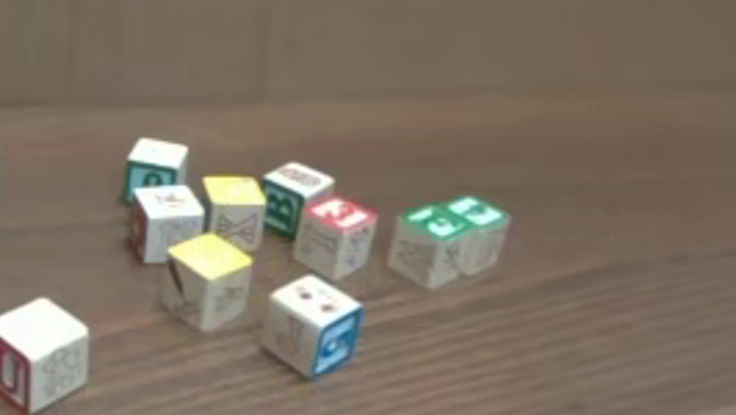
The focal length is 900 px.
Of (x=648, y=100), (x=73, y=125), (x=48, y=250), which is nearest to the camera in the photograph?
(x=48, y=250)

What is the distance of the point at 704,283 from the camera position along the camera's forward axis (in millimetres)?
558

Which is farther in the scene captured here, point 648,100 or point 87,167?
point 648,100

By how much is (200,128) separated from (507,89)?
0.30 m

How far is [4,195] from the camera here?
1.592 feet

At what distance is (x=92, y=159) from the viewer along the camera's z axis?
21.48 inches

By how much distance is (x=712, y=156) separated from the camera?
2.461ft

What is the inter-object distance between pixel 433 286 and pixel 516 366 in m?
0.07

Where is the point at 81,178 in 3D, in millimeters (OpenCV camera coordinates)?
(-171, -18, 520)

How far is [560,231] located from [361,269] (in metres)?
0.15

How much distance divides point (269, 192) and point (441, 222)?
0.308 feet

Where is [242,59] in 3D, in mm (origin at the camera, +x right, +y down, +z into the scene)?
(-95, -111, 670)

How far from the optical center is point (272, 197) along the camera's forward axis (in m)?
0.50

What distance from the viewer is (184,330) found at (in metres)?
0.41

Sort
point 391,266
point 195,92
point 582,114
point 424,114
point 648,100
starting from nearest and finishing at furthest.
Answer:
1. point 391,266
2. point 195,92
3. point 424,114
4. point 582,114
5. point 648,100

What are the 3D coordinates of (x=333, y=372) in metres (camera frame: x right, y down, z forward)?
(-0.017, 0.074, 0.410)

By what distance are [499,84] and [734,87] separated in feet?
0.88

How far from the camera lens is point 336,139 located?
0.64 meters

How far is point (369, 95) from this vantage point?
739 millimetres

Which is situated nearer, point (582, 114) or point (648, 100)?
point (582, 114)

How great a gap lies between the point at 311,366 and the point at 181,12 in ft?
1.08

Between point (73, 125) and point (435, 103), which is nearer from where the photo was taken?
point (73, 125)

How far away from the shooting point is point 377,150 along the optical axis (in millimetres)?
642
